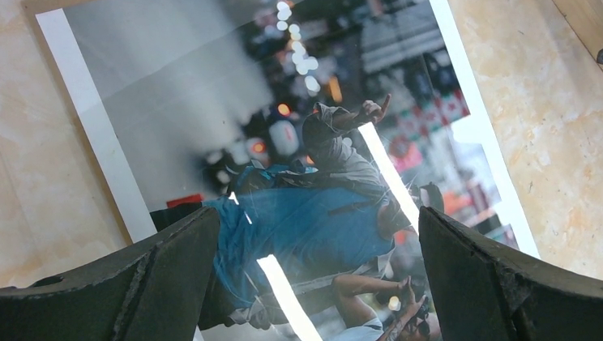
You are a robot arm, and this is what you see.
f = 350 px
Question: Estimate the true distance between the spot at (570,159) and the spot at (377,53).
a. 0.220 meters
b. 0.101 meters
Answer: a

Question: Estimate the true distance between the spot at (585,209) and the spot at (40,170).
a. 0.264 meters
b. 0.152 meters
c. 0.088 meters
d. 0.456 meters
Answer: d

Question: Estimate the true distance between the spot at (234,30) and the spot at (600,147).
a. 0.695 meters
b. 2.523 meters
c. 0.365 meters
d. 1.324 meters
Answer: c

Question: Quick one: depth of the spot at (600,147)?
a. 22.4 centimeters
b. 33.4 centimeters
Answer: b

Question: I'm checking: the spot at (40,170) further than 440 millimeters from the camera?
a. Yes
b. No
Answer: b

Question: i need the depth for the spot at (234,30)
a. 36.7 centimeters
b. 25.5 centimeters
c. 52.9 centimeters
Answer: b

